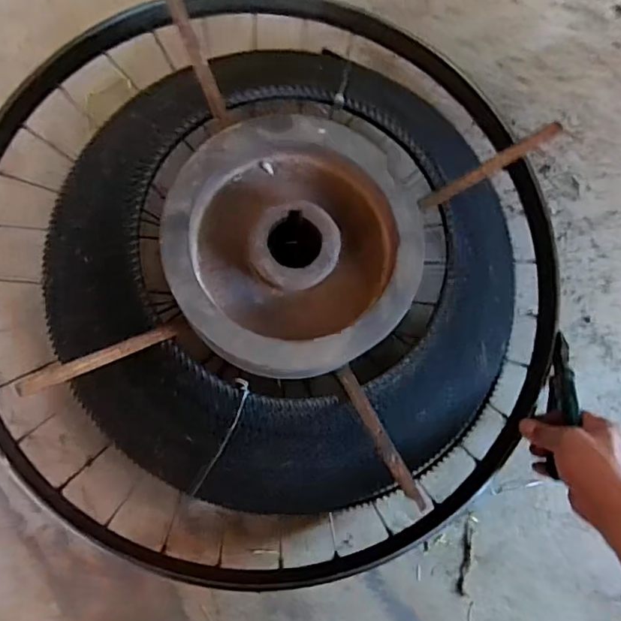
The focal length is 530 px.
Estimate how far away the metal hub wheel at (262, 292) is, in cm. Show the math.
Opposite edges: (159, 242), (425, 242)
Real size ~ 20.8 cm
Apparent size = 425 - 159 = 266 px
Distance = focal length * real size / apparent size = 530 * 20.8 / 266 = 41.4 cm
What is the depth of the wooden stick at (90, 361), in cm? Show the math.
Opposite edges: (15, 389), (180, 329)
Real size ~ 13.6 cm
Apparent size = sqrt((180 - 15)**2 + (389 - 329)**2) = 176 px
Distance = focal length * real size / apparent size = 530 * 13.6 / 176 = 41.0 cm
